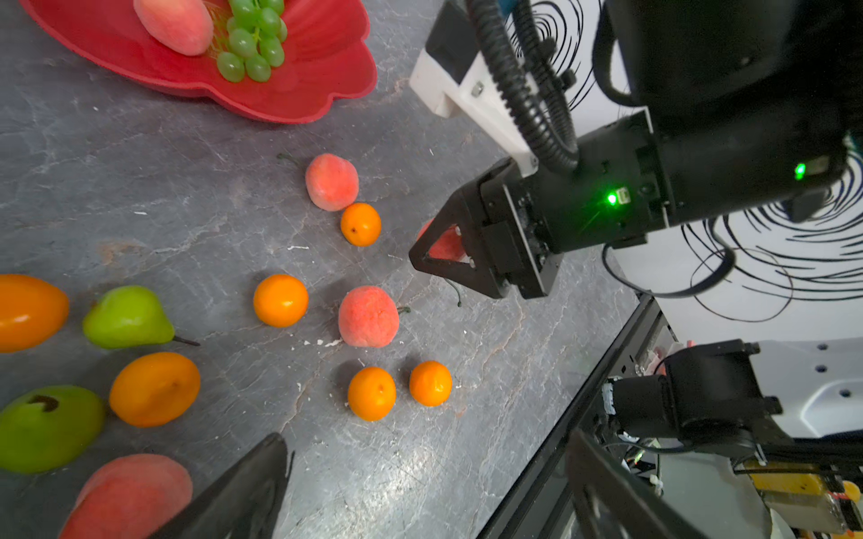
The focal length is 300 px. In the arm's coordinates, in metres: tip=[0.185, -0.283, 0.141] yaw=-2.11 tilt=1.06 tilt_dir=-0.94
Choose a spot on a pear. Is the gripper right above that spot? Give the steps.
Pear: at (127, 320)
Where the gripper would land: (310, 439)
Gap right in the picture ≈ -0.101 m
Gap up in the picture ≈ 0.049 m
Picture right, in the arm's axes = (cos(yaw), sin(yaw)) = (cos(-2.11), sin(-2.11)) = (-0.513, -0.858)
Picture up, in the arm's axes = (-sin(yaw), cos(yaw)) = (0.858, -0.513)
Move = gap right × picture right + gap up × picture up = -0.101 × (-0.513, -0.858) + 0.049 × (0.858, -0.513) = (0.094, 0.062) m
Target = tip + move = (0.185, -0.283) + (0.094, 0.062) = (0.279, -0.221) m
Distance to move = √(0.094² + 0.062²) = 0.113 m
Lined up (within 0.02 m)? 0.113 ≥ 0.02, so no
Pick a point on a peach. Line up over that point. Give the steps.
Peach: at (331, 173)
Where the gripper would land: (310, 439)
Gap right in the picture ≈ -0.023 m, after correcting for the viewing angle (in raw pixels, the point is right of the landing spot)
Gap up in the picture ≈ 0.168 m
Picture right, in the arm's axes = (cos(yaw), sin(yaw)) = (cos(-2.11), sin(-2.11)) = (-0.513, -0.858)
Picture up, in the arm's axes = (-sin(yaw), cos(yaw)) = (0.858, -0.513)
Move = gap right × picture right + gap up × picture up = -0.023 × (-0.513, -0.858) + 0.168 × (0.858, -0.513) = (0.156, -0.066) m
Target = tip + move = (0.185, -0.283) + (0.156, -0.066) = (0.341, -0.349) m
Distance to move = √(0.156² + (-0.066)²) = 0.169 m
Lined up already (within 0.02 m)? 0.169 ≥ 0.02, so no
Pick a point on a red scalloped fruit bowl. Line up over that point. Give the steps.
Red scalloped fruit bowl: at (328, 70)
Where the gripper would land: (310, 439)
Gap right in the picture ≈ -0.039 m, after correcting for the viewing angle (in raw pixels, the point is right of the landing spot)
Gap up in the picture ≈ 0.293 m
Picture right, in the arm's axes = (cos(yaw), sin(yaw)) = (cos(-2.11), sin(-2.11)) = (-0.513, -0.858)
Picture up, in the arm's axes = (-sin(yaw), cos(yaw)) = (0.858, -0.513)
Move = gap right × picture right + gap up × picture up = -0.039 × (-0.513, -0.858) + 0.293 × (0.858, -0.513) = (0.271, -0.117) m
Target = tip + move = (0.185, -0.283) + (0.271, -0.117) = (0.456, -0.400) m
Distance to move = √(0.271² + (-0.117)²) = 0.295 m
Lined up already (within 0.02 m)? 0.295 ≥ 0.02, so no
